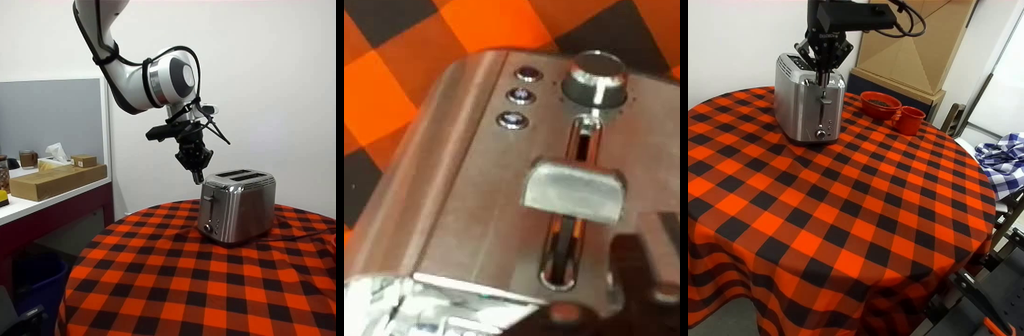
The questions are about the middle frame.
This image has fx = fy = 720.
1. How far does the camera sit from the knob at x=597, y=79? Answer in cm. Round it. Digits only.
28
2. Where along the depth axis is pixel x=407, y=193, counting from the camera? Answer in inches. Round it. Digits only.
9
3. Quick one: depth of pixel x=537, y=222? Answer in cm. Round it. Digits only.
23
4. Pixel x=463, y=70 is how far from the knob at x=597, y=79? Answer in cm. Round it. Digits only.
6
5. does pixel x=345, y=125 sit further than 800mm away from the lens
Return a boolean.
false
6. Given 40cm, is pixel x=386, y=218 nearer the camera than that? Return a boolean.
true
